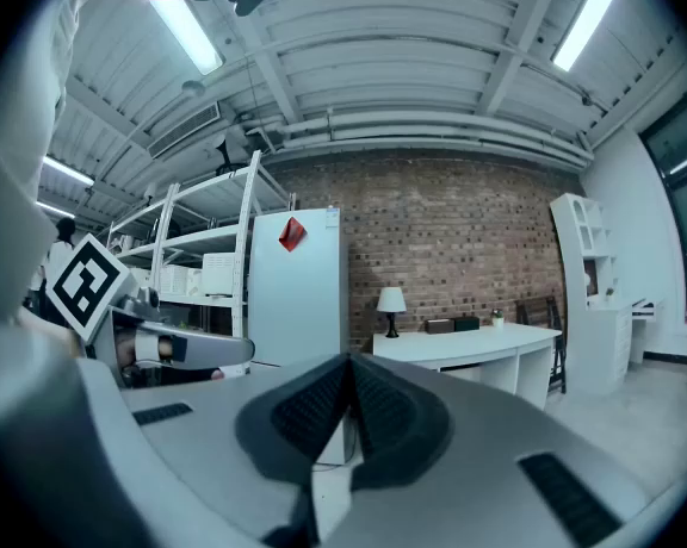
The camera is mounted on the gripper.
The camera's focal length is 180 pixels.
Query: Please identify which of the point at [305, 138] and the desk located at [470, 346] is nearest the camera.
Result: the desk located at [470, 346]
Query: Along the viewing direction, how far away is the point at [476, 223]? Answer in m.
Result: 1.4 m
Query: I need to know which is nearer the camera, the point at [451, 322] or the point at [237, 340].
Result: the point at [237, 340]
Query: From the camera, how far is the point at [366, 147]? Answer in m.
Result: 1.6 m
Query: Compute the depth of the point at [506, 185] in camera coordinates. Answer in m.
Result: 1.4 m
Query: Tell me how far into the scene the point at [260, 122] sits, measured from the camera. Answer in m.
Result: 1.4 m
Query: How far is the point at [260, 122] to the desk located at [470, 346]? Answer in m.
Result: 2.5 m
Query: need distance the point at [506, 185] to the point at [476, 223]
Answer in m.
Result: 0.7 m
